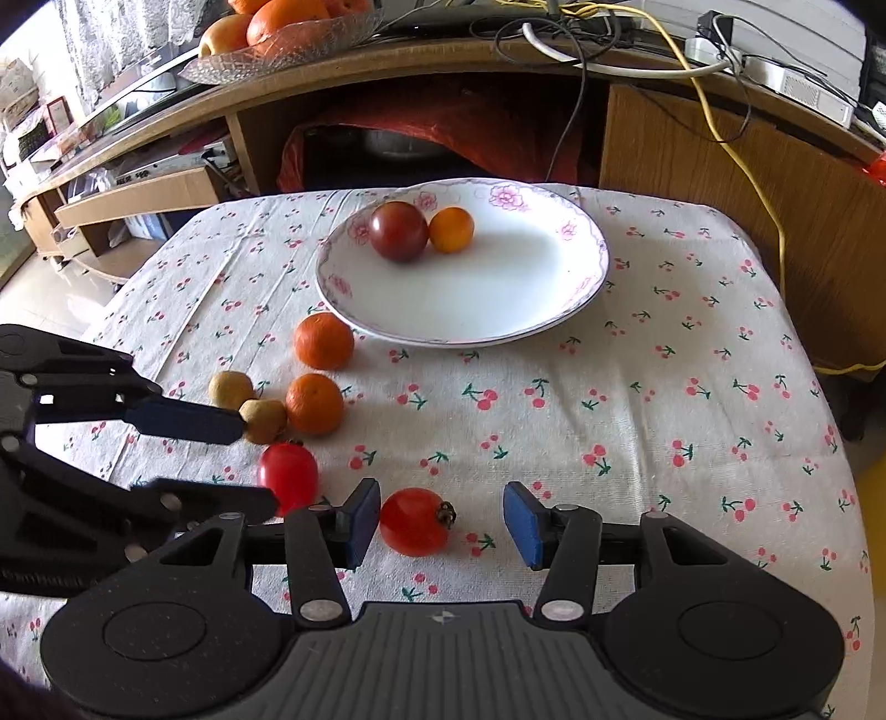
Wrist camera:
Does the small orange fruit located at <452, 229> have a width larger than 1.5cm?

Yes

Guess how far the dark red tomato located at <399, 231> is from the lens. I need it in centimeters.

24.9cm

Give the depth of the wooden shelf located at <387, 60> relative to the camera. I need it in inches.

10.5in

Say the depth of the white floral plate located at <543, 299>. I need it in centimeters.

23.6cm

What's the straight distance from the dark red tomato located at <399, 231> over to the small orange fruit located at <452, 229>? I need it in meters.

0.037m

